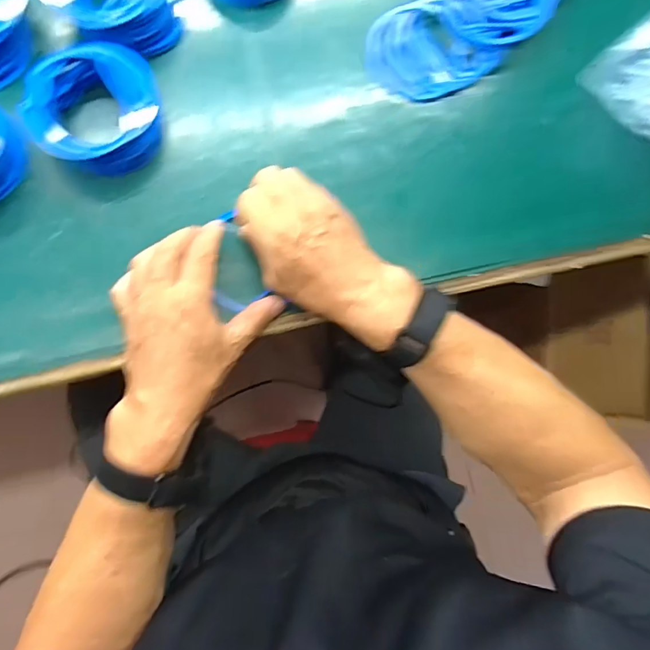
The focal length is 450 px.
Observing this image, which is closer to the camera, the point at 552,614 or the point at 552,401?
the point at 552,614

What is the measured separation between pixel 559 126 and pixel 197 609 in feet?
1.778

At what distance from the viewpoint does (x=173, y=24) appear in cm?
39.1

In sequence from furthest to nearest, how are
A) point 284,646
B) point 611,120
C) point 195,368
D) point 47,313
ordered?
point 611,120 > point 47,313 > point 195,368 > point 284,646

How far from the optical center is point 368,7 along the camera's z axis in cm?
43.2

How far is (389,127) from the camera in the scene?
431 mm

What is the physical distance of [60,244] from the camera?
0.359 m

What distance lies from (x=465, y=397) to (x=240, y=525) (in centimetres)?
25.4

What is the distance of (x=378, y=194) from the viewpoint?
0.417m

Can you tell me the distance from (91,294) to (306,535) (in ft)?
0.881

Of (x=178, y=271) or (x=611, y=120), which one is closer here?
(x=178, y=271)

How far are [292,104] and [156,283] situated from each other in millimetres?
222

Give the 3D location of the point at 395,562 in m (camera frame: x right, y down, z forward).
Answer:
(0.050, 0.176, 0.351)

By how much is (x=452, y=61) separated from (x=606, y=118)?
17.2 cm

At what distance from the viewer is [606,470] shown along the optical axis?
1.041ft

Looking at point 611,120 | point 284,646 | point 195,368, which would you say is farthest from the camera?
point 611,120

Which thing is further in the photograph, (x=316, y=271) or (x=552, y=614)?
(x=316, y=271)

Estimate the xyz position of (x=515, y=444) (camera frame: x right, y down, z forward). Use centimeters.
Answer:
(13.3, 8.4, 34.1)

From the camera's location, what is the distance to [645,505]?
0.306 metres

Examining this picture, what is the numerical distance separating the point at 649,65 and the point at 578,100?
0.071 meters

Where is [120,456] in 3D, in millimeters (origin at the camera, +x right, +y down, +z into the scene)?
(-145, 92, 306)

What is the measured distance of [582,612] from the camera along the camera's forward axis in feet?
0.808

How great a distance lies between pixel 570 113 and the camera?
481 millimetres
